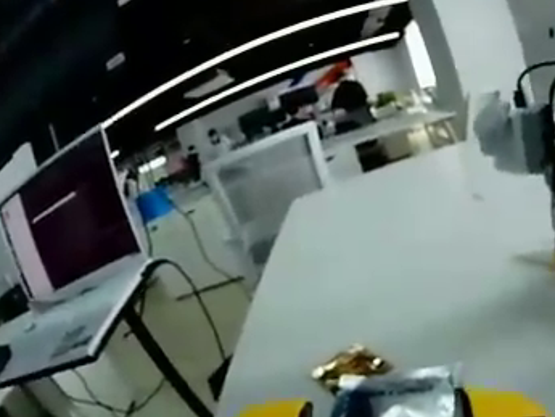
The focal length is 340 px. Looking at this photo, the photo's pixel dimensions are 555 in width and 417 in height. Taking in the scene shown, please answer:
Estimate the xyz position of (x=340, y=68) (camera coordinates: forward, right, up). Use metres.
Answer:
(5.098, 0.888, 2.245)

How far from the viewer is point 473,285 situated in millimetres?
337

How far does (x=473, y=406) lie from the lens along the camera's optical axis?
0.077 metres

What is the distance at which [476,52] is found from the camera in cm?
242.5

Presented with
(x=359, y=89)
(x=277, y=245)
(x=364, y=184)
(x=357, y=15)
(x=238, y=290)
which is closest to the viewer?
(x=277, y=245)

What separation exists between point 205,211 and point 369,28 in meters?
4.126

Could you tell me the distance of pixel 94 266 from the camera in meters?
0.550

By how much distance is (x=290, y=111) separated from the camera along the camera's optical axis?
483.9 centimetres

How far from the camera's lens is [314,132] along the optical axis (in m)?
1.254

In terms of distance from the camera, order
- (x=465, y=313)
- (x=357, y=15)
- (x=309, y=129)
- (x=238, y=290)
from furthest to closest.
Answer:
(x=357, y=15) > (x=238, y=290) > (x=309, y=129) > (x=465, y=313)

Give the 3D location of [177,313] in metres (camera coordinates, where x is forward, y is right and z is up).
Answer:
(2.780, -0.898, -0.857)

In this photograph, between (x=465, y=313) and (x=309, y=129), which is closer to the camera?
(x=465, y=313)

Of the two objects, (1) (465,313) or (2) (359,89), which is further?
(2) (359,89)

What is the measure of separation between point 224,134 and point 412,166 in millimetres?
4648

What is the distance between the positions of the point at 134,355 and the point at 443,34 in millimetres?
3671

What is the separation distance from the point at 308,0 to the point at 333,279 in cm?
459.5

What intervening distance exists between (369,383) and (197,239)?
8.723 feet

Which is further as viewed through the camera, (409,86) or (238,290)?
(409,86)

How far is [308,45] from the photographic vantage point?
5.070m

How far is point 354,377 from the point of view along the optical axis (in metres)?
0.290

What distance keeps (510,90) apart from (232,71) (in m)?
4.096

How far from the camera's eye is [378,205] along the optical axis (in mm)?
778

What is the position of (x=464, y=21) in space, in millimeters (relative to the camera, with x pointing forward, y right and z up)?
(2371, 1500, 1715)
